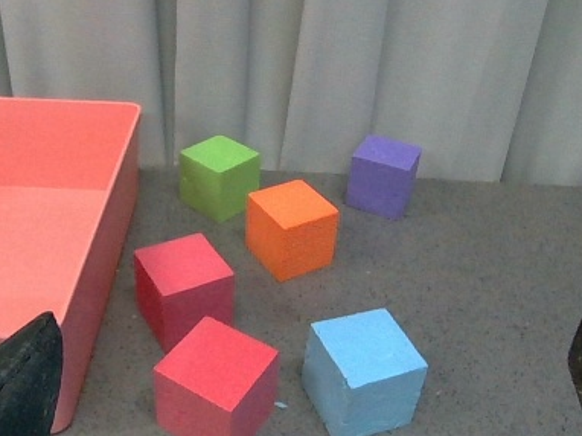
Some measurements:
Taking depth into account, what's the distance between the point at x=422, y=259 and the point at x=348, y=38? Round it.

The point at x=422, y=259 and the point at x=348, y=38 sit about 9 inches from each other.

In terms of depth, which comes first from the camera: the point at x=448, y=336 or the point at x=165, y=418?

For the point at x=448, y=336 versus the point at x=165, y=418, closer to the camera is the point at x=165, y=418.

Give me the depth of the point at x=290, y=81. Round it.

The distance between the lens and the point at x=290, y=81 is 27 inches.

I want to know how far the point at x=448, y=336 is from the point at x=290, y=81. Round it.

The estimated distance from the point at x=290, y=81 to the point at x=448, y=336 is 13 inches.

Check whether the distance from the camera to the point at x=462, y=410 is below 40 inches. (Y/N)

Y

